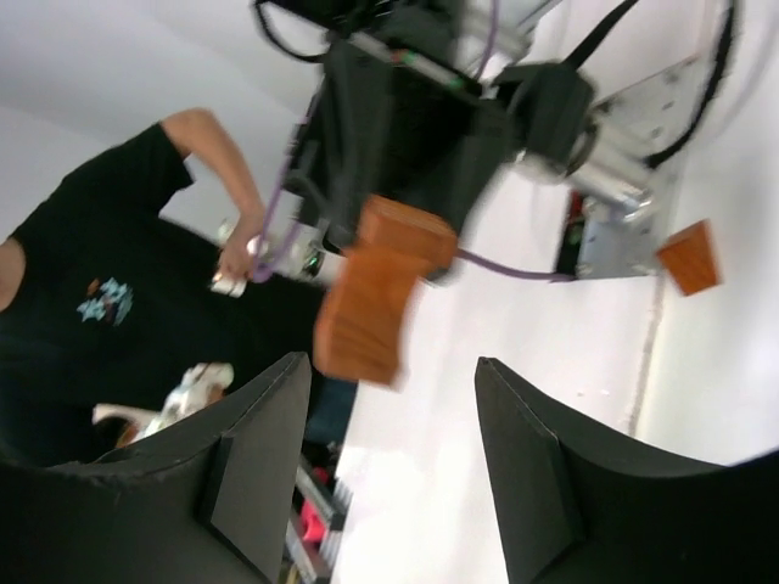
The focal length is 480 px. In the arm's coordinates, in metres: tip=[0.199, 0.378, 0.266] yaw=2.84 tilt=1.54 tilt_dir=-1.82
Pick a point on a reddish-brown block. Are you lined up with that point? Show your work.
Reddish-brown block: pixel (685, 254)
Spot straight below the gripper: right of the picture
Offset right in the picture: about -0.006 m
Offset up in the picture: about 0.168 m
Picture right, in the arm's axes = (cos(yaw), sin(yaw)) = (cos(2.84), sin(2.84)) = (-0.955, 0.297)
Picture up, in the arm's axes = (-sin(yaw), cos(yaw)) = (-0.297, -0.955)
Move = offset right * picture right + offset up * picture up = -0.006 * (-0.955, 0.297) + 0.168 * (-0.297, -0.955) = (-0.044, -0.162) m
Goal = tip + move = (0.199, 0.378) + (-0.044, -0.162) = (0.155, 0.216) m
Distance to move = sqrt((-0.044)^2 + (-0.162)^2) = 0.168 m
Lined up (within 0.02 m)? 0.168 >= 0.02, so no
